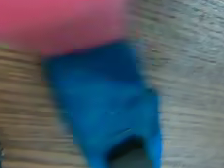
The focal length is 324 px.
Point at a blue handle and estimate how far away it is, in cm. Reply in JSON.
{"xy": [107, 120], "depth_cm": 9.5}
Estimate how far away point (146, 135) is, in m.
0.101
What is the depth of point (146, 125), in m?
0.101
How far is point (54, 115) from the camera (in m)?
0.100
